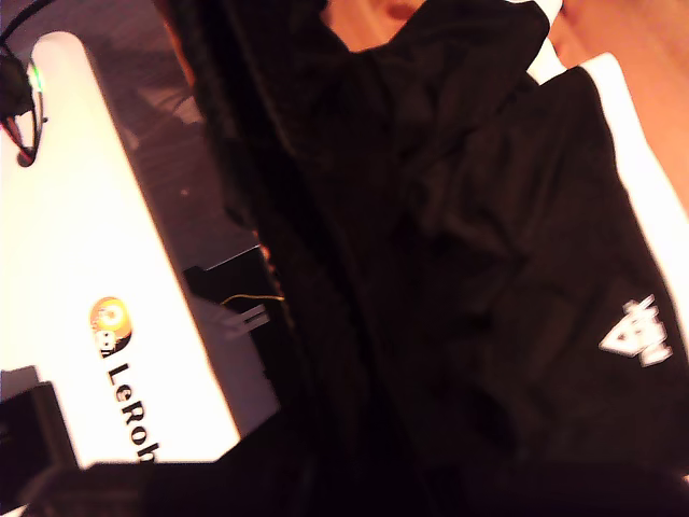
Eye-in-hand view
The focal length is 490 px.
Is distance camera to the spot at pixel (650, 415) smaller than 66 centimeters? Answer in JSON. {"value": true}
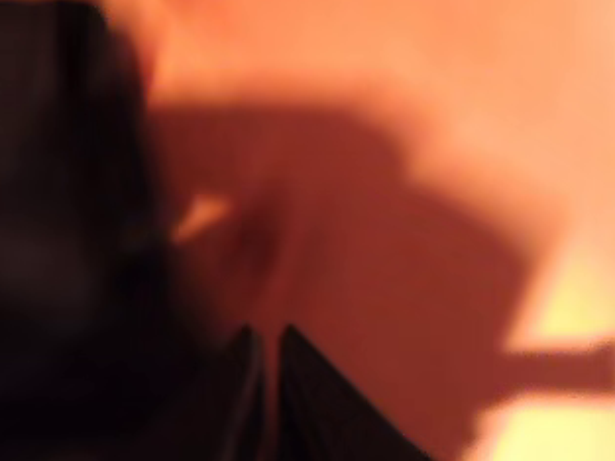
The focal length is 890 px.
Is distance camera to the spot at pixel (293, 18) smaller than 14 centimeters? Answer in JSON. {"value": false}
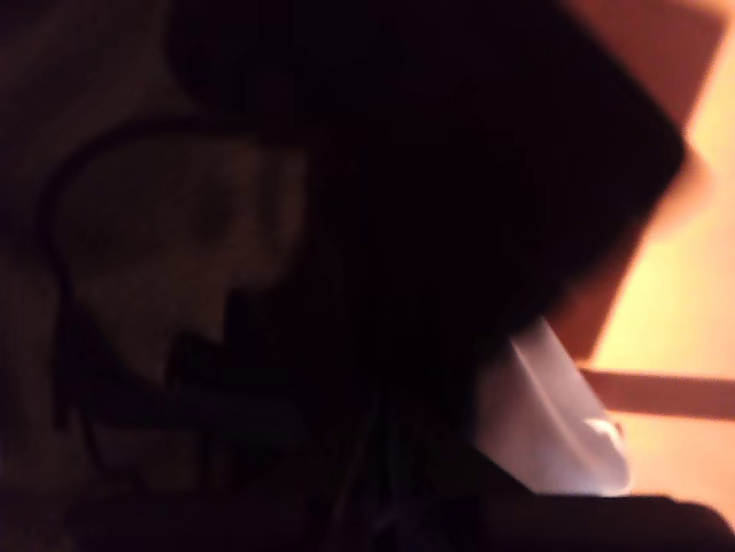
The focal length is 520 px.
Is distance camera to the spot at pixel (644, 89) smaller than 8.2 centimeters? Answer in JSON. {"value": false}
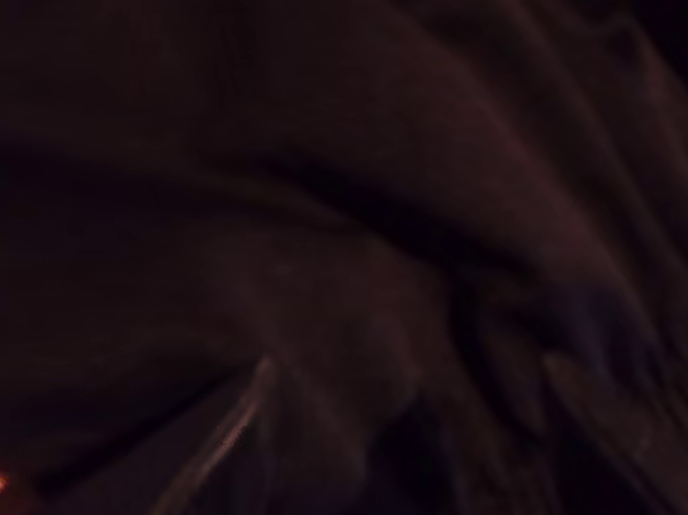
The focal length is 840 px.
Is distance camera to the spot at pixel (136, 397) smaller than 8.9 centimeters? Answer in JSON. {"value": false}
